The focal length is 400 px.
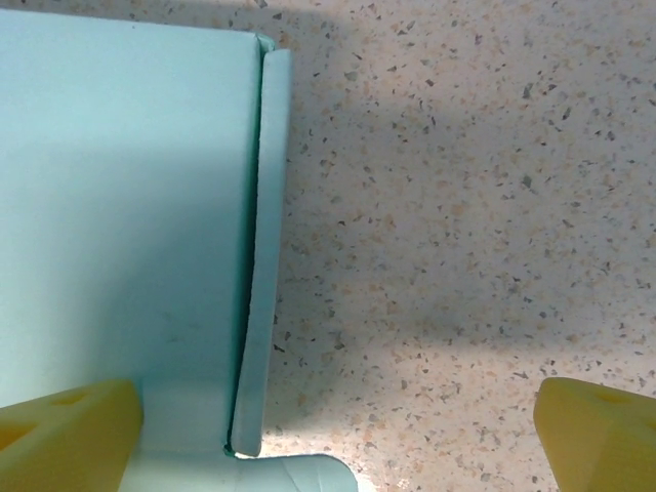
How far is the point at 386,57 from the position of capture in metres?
0.139

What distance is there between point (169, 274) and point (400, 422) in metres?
0.094

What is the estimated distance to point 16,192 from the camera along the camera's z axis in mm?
96

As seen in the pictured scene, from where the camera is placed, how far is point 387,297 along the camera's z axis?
0.456 ft

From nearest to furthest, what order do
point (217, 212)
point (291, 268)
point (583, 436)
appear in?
point (583, 436) < point (217, 212) < point (291, 268)

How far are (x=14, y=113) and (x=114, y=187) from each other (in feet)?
0.097

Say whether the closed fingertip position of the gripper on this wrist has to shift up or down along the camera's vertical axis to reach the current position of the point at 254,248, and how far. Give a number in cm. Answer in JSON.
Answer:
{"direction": "up", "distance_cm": 3.5}

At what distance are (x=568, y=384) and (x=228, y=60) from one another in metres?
0.109

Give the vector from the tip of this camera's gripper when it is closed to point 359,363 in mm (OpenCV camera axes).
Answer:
(9, 5, 46)

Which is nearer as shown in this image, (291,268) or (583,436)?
(583,436)

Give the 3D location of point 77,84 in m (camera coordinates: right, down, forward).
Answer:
(-0.062, -0.041, 0.098)

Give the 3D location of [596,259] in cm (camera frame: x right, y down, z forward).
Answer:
(9.5, 0.3, 14.2)

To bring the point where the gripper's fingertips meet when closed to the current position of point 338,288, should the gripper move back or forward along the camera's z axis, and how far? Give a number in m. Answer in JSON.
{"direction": "forward", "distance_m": 0.045}

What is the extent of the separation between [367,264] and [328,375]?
1.60 inches

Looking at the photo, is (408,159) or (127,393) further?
(408,159)

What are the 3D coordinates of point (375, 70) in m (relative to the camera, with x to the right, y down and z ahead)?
(0.016, -0.062, 0.139)

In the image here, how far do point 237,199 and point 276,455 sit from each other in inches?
3.63

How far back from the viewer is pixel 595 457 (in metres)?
0.074

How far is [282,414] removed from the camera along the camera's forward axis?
138 mm

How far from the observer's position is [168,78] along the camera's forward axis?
10.0 cm

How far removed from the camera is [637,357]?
14.2 centimetres

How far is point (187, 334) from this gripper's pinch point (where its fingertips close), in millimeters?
39

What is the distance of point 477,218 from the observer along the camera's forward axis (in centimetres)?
14.0

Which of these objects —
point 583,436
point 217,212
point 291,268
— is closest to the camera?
point 583,436

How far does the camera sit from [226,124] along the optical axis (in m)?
0.100

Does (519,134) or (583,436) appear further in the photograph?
(519,134)

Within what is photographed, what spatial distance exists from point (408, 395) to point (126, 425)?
0.293ft
